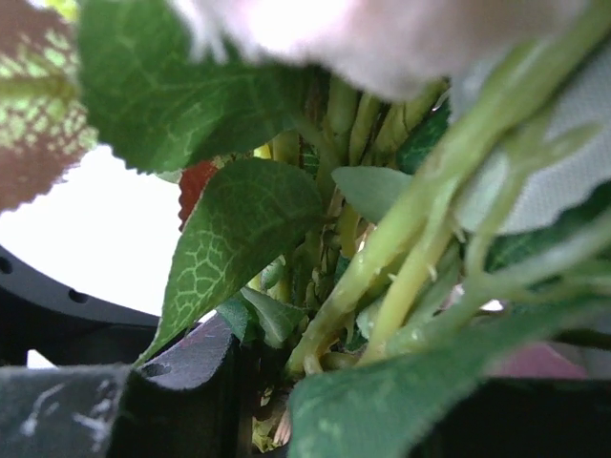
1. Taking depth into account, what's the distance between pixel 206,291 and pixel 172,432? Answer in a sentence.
Pixel 206,291 and pixel 172,432 are 6.9 cm apart.
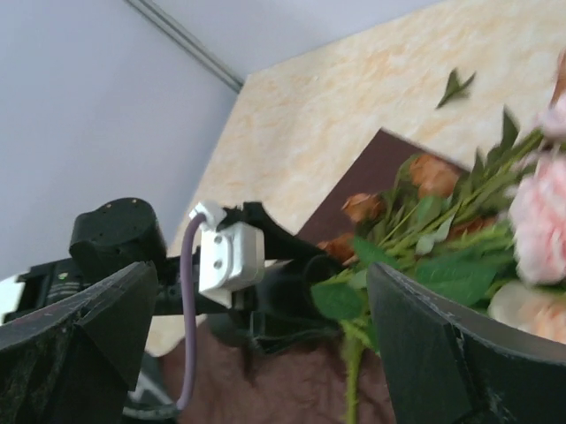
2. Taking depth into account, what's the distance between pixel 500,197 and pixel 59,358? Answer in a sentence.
Pixel 500,197 and pixel 59,358 are 27.4 cm apart.
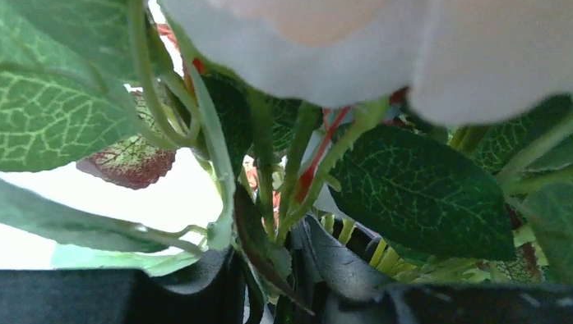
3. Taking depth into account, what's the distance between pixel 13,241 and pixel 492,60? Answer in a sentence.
Pixel 13,241 and pixel 492,60 are 44.9 cm apart.
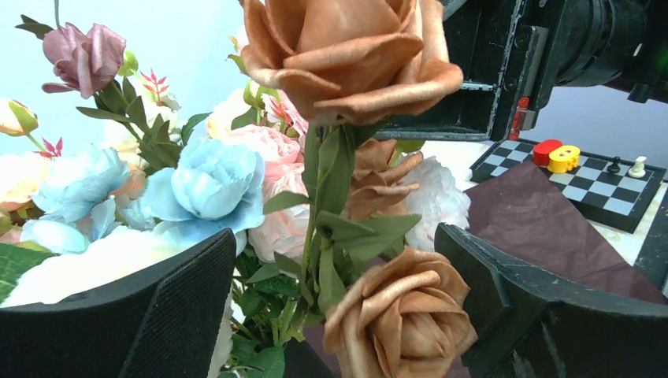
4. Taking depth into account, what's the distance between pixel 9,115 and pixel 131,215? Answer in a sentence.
Pixel 9,115 and pixel 131,215 are 12.9 cm apart.
